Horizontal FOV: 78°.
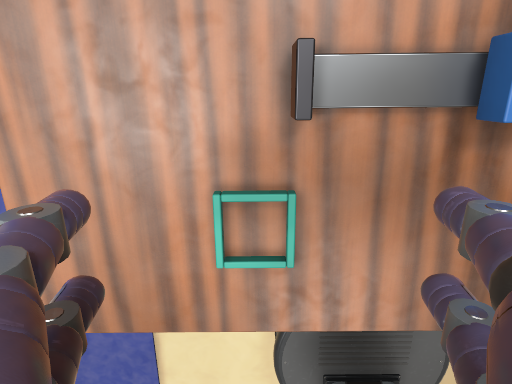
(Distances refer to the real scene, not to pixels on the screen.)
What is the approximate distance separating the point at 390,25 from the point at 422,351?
1.110 meters

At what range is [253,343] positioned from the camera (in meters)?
1.355

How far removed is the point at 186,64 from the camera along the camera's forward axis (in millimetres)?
276

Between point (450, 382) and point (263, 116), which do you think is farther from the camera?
point (450, 382)

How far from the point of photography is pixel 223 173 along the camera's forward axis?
30.5 centimetres

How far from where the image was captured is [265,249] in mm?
330

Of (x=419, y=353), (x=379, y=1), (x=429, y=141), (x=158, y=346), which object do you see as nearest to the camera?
(x=379, y=1)

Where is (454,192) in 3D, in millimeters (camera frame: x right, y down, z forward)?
(85, 0, 135)

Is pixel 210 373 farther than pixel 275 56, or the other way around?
pixel 210 373

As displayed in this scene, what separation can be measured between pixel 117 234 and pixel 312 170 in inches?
8.17

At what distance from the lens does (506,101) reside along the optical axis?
9.36 inches

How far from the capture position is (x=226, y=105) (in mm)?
286

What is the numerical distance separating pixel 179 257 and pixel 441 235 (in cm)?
27.2

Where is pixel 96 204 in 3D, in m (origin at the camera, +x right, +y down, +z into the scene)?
(-0.159, 0.012, 0.315)

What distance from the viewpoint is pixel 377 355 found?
1047 millimetres

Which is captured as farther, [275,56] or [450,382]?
[450,382]

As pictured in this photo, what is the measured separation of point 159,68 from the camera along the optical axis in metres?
0.277

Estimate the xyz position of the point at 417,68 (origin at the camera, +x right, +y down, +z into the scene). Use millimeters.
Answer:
(137, -105, 269)

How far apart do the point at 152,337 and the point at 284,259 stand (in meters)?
1.226

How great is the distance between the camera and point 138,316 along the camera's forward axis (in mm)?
355

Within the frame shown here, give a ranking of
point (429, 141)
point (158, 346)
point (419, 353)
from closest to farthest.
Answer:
point (429, 141) < point (419, 353) < point (158, 346)

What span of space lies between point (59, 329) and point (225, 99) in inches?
8.60

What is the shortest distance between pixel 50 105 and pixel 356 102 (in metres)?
0.274
